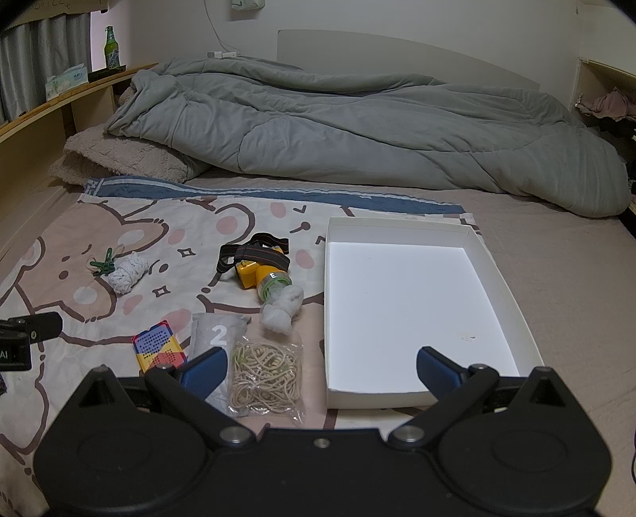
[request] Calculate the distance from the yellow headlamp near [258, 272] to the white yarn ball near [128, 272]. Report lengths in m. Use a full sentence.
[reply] The actual distance between the yellow headlamp near [258, 272] and the white yarn ball near [128, 272] is close to 0.221 m.
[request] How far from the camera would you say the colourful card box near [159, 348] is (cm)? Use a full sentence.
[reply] The distance between the lens and the colourful card box near [159, 348] is 32.3 cm.
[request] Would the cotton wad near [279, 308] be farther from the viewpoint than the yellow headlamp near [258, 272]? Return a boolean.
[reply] false
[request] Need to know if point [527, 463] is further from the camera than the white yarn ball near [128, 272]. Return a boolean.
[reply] false
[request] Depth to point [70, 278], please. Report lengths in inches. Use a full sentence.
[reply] The estimated depth of point [70, 278] from the camera is 15.8 in.
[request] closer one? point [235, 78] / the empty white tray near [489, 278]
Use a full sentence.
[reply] Between the empty white tray near [489, 278] and point [235, 78], the nearer to the camera turns out to be the empty white tray near [489, 278].
